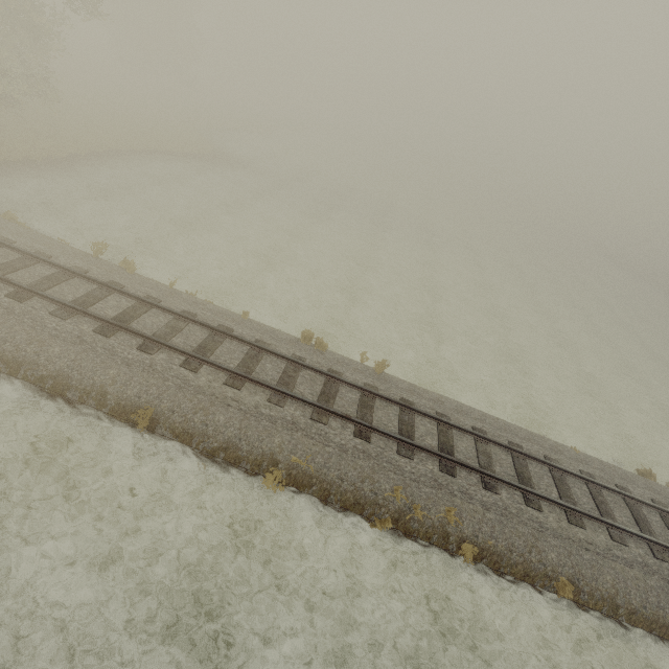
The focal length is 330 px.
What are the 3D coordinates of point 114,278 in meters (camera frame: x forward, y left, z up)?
(12.28, 8.08, 2.05)

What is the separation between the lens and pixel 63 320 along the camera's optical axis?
1003cm

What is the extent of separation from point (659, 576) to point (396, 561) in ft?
26.3

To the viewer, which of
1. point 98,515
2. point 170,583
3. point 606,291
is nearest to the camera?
point 170,583

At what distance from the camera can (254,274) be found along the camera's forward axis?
59.7 ft

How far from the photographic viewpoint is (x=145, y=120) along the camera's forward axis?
1219 inches

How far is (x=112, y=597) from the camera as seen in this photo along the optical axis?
6699mm

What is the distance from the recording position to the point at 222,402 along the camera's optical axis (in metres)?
9.72

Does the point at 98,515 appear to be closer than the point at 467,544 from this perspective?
Yes

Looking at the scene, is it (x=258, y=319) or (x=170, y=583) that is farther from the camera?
(x=258, y=319)

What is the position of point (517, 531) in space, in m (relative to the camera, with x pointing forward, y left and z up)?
(9.55, -5.24, -5.63)

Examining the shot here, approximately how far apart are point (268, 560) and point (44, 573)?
4453mm

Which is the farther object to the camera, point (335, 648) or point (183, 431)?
point (183, 431)

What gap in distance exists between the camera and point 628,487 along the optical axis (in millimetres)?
12359

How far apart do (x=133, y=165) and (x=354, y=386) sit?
23400mm

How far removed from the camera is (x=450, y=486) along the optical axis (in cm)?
988

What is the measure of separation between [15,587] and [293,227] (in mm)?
22681

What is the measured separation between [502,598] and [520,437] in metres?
5.60

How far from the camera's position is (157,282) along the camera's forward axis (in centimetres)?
1354

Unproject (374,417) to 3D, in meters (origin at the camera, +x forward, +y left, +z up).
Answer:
(11.00, -1.32, -2.73)

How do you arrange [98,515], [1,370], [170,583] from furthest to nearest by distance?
[1,370] > [98,515] > [170,583]
